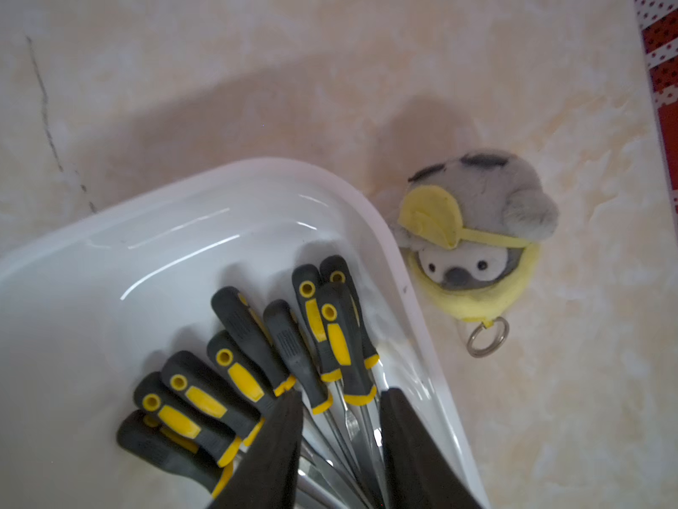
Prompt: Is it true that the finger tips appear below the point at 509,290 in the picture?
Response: Yes.

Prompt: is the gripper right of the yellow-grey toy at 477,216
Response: No.

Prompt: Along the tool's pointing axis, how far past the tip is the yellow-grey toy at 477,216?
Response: Around 5.7 cm forward.

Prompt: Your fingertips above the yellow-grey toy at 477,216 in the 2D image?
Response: No.

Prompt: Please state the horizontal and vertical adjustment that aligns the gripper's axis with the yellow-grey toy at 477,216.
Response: Move 6.1 cm right and 4.4 cm up.

